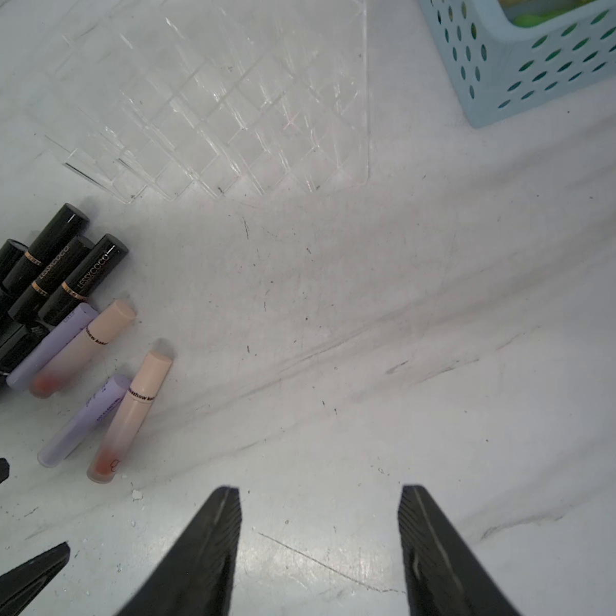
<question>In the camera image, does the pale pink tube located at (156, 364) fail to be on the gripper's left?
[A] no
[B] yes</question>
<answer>[A]</answer>
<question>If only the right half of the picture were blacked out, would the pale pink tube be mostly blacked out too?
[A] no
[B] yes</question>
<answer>[A]</answer>
